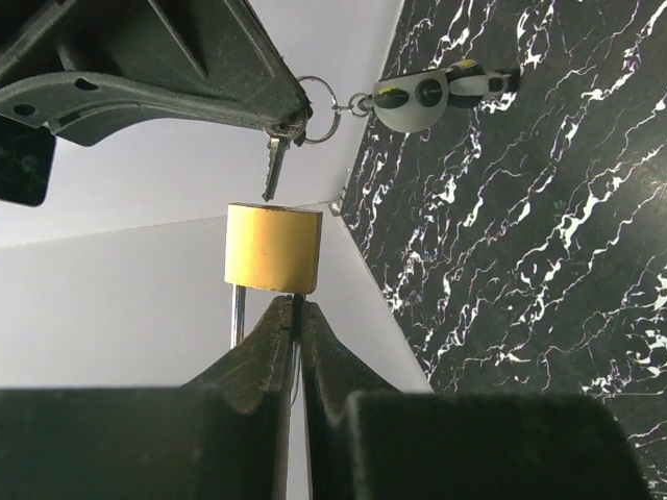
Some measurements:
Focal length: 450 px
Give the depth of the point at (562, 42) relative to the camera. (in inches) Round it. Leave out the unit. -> 17
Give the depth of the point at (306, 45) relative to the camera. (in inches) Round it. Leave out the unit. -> 28
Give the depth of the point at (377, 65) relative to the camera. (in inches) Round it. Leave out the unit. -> 29
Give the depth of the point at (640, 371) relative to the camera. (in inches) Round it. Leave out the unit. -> 17
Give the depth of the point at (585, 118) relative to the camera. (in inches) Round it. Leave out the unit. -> 17
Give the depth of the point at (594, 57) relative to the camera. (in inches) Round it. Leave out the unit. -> 16
